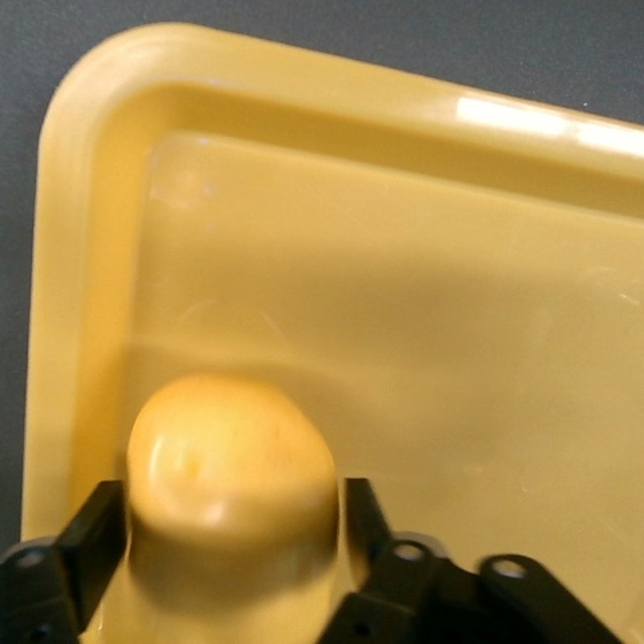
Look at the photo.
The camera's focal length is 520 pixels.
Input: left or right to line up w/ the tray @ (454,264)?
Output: right
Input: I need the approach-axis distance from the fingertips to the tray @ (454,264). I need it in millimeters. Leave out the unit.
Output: 26
